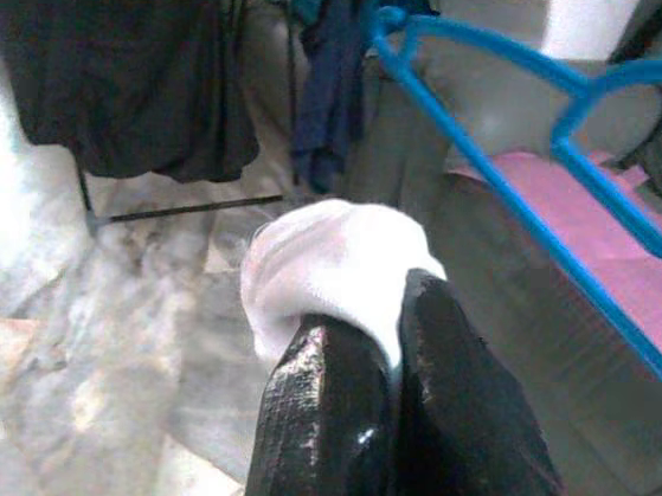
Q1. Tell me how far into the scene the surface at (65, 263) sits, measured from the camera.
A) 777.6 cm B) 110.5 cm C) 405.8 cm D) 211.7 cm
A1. B) 110.5 cm

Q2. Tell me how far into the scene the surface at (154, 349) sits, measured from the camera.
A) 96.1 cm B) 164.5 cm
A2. A) 96.1 cm

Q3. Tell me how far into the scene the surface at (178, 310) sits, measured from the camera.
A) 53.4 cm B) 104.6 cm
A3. B) 104.6 cm

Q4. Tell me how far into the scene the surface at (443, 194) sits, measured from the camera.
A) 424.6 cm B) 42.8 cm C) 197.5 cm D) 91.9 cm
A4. D) 91.9 cm

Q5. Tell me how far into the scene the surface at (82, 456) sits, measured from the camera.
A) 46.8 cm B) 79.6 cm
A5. B) 79.6 cm

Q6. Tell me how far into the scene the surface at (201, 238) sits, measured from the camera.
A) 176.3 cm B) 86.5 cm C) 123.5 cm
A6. C) 123.5 cm

